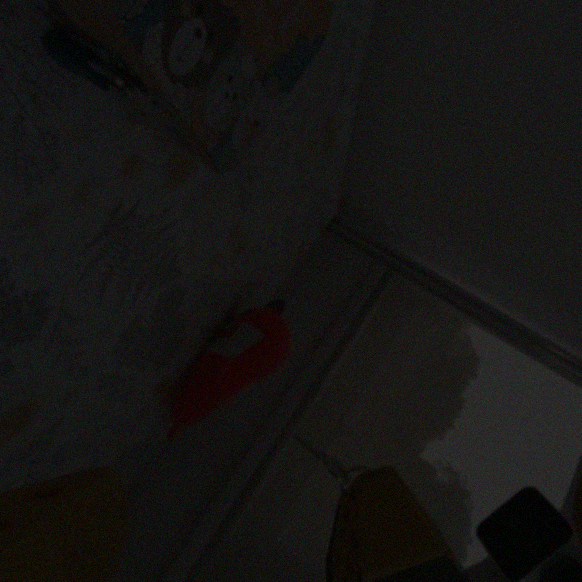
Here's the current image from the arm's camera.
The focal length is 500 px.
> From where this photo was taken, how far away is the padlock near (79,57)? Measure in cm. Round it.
23 cm
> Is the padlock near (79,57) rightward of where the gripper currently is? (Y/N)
N
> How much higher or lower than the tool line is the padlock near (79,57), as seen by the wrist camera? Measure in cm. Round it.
Up 8 cm
